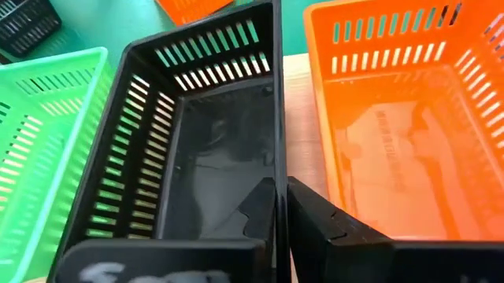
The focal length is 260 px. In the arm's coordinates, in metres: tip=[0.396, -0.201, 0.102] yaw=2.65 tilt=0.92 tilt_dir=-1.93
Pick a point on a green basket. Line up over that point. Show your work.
Green basket: at (55, 87)
Going straight down, the gripper lands at: (278, 186)
Gap right in the picture ~ -0.178 m
Gap up in the picture ~ 0.104 m
Picture right, in the arm's axes = (cos(yaw), sin(yaw)) = (cos(2.65), sin(2.65)) = (-0.882, 0.472)
Picture up, in the arm's axes = (-sin(yaw), cos(yaw)) = (-0.472, -0.882)
Move = gap right * picture right + gap up * picture up = -0.178 * (-0.882, 0.472) + 0.104 * (-0.472, -0.882) = (0.108, -0.176) m
Target = tip + move = (0.396, -0.201) + (0.108, -0.176) = (0.504, -0.377) m
Length of the move = sqrt(0.108**2 + (-0.176)**2) = 0.206 m
Lined up before the move (within 0.02 m)? 0.206 >= 0.02, so no
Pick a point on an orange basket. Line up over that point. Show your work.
Orange basket: at (406, 55)
Going straight down, the gripper lands at: (278, 186)
Gap right in the picture ~ 0.094 m
Gap up in the picture ~ 0.108 m
Picture right, in the arm's axes = (cos(yaw), sin(yaw)) = (cos(2.65), sin(2.65)) = (-0.882, 0.472)
Picture up, in the arm's axes = (-sin(yaw), cos(yaw)) = (-0.472, -0.882)
Move = gap right * picture right + gap up * picture up = 0.094 * (-0.882, 0.472) + 0.108 * (-0.472, -0.882) = (-0.134, -0.051) m
Target = tip + move = (0.396, -0.201) + (-0.134, -0.051) = (0.262, -0.252) m
Length of the move = sqrt((-0.134)**2 + (-0.051)**2) = 0.143 m
Lined up before the move (within 0.02 m)? 0.143 >= 0.02, so no
